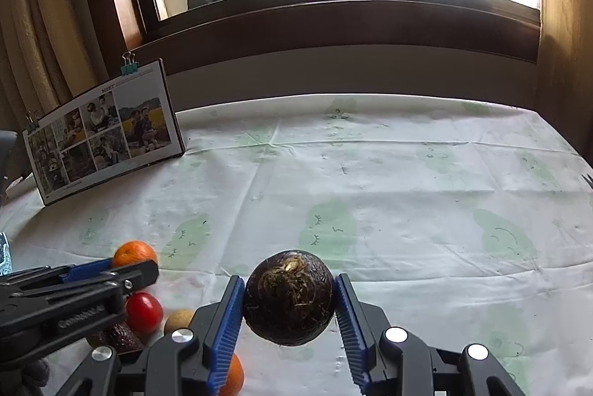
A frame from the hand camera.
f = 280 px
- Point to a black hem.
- no black hem visible
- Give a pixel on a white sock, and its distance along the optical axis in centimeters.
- can't see any white sock
